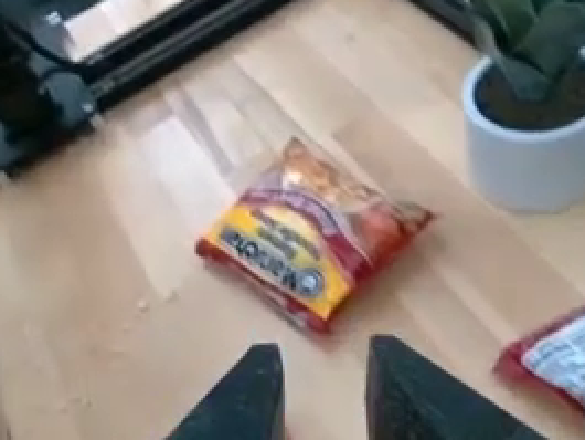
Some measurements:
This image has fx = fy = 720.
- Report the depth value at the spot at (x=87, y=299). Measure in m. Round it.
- ~0.57 m
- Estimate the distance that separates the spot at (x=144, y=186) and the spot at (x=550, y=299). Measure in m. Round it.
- ~0.35 m
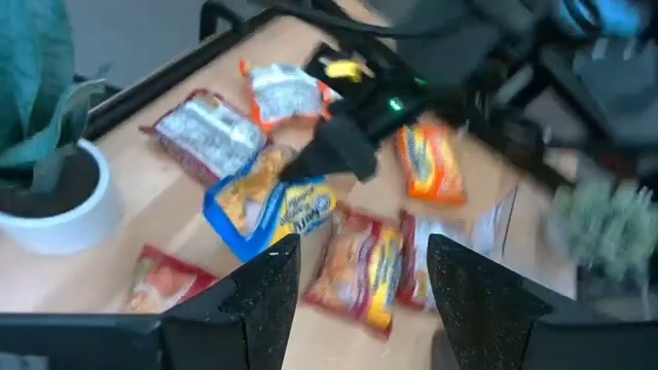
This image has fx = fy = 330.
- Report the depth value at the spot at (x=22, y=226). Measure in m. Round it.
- ~0.26 m
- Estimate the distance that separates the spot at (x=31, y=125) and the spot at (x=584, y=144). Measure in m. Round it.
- ~0.75 m
